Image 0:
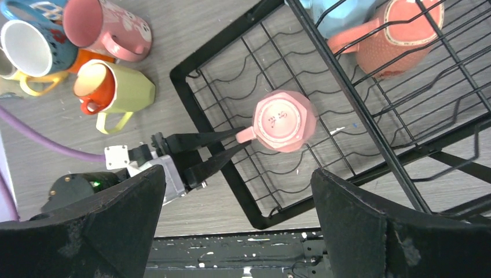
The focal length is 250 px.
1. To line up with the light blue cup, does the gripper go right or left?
Right
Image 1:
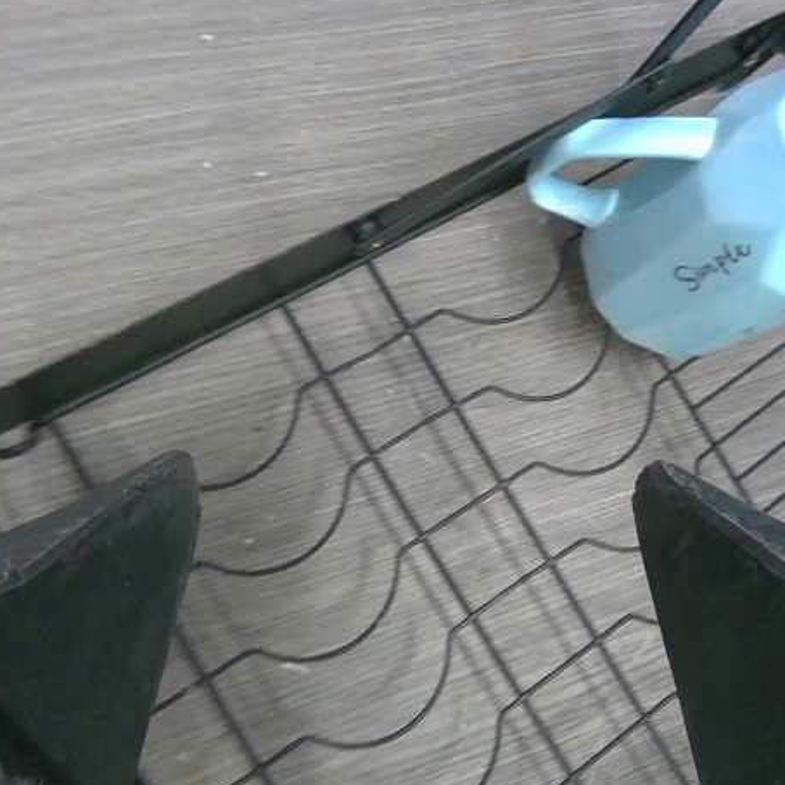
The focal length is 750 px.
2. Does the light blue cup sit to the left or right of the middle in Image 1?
Right
